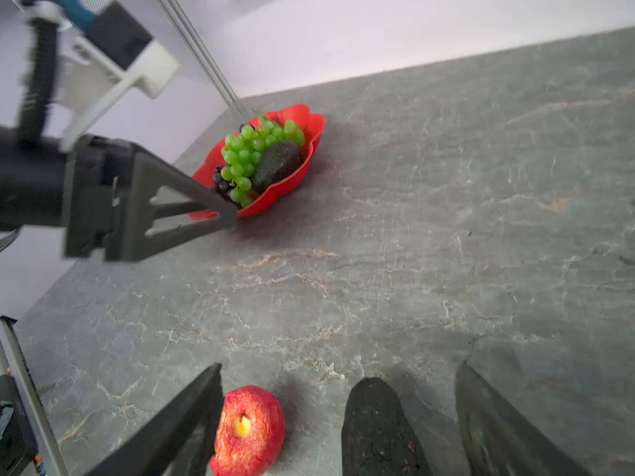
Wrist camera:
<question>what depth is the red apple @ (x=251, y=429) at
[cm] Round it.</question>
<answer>I'd say 19 cm.</answer>
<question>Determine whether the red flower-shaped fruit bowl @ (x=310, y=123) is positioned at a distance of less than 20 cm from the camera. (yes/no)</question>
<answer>No</answer>
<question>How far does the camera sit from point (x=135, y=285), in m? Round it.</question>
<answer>Looks like 0.45 m.</answer>
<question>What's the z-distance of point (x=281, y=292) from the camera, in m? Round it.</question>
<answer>0.31 m from the camera.</answer>
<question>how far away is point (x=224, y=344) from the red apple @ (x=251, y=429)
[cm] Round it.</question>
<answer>My estimate is 12 cm.</answer>
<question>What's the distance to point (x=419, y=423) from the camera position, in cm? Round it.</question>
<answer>Its depth is about 19 cm.</answer>
